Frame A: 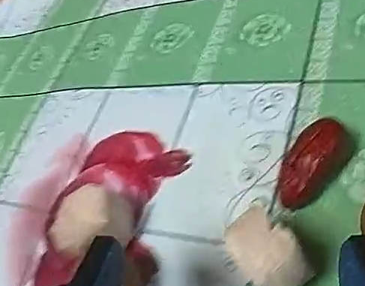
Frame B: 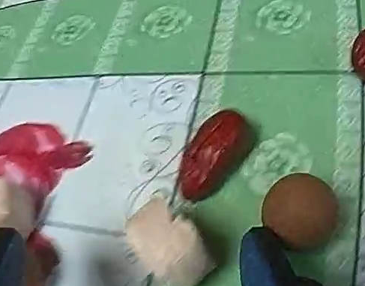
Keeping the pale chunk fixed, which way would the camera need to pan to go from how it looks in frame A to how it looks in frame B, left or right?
Right.

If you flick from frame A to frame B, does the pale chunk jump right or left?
Left.

